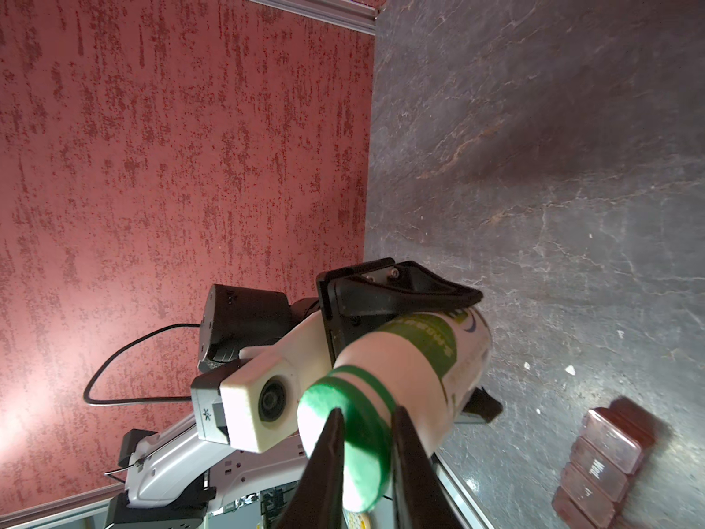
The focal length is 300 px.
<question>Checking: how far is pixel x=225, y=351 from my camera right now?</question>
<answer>approx. 0.234 m</answer>
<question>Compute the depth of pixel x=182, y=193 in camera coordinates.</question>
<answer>approx. 0.629 m</answer>
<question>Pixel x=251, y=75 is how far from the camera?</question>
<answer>approx. 0.622 m</answer>
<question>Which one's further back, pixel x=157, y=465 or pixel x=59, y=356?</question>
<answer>pixel x=59, y=356</answer>
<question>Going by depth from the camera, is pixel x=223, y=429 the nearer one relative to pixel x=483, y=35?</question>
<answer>yes</answer>
